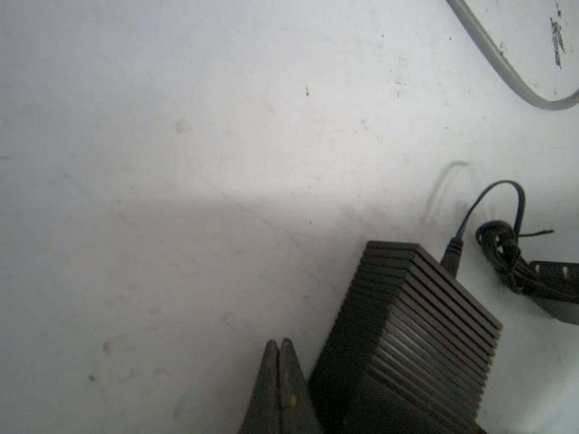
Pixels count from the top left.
- i need the depth for point x=270, y=161
Give it in cm.
- 10.5 centimeters from the camera.
- Now find how far point x=270, y=161 is from point x=26, y=215. Give it in cm.
- Roughly 8.2 centimeters.
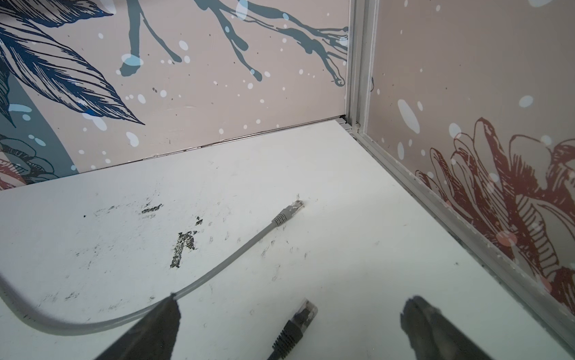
- i need the depth for point x=55, y=45
Give it in cm.
- 35.9 centimeters from the camera.
- Now find how far point x=285, y=301 is from point x=353, y=245. Give it in cm.
- Roughly 8.9 centimeters.
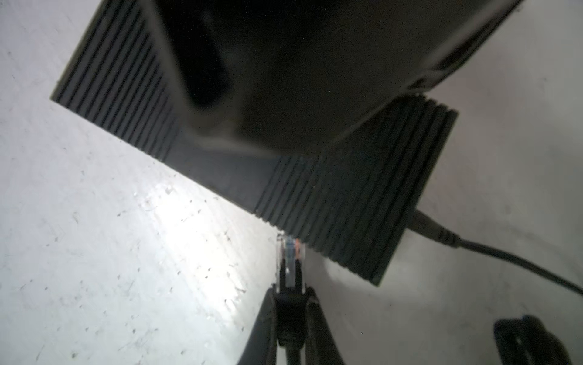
- i need the depth for point x=116, y=89
Give it in cm.
- 7.4 centimeters from the camera.
- Now find how far point x=116, y=89 is from point x=453, y=292. Give it in cm.
- Roughly 16.3 centimeters.
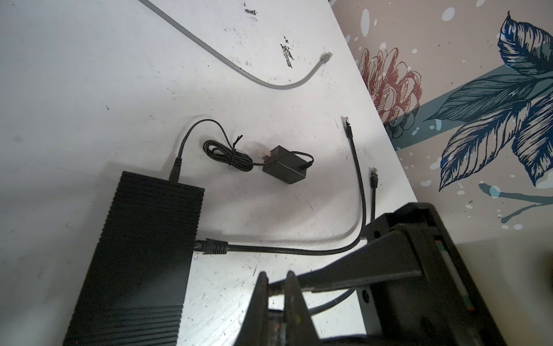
- i need the depth for point x=287, y=89
Give it in cm.
- 34.5 centimeters from the camera.
- Now find how far point x=188, y=193 is from point x=164, y=52. Give it in cm.
- Roughly 16.9 centimeters.
